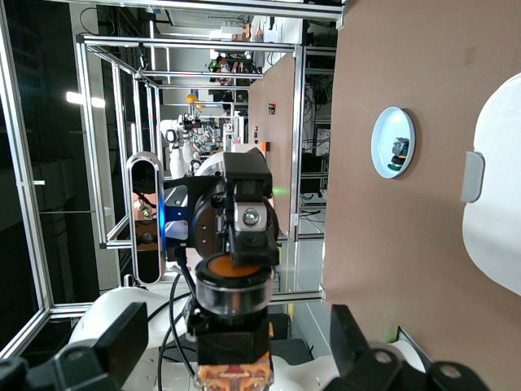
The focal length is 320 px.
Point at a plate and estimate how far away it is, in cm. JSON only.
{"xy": [393, 126], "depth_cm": 83.0}
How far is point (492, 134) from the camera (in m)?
0.37
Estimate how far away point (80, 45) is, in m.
1.71
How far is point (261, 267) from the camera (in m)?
0.15
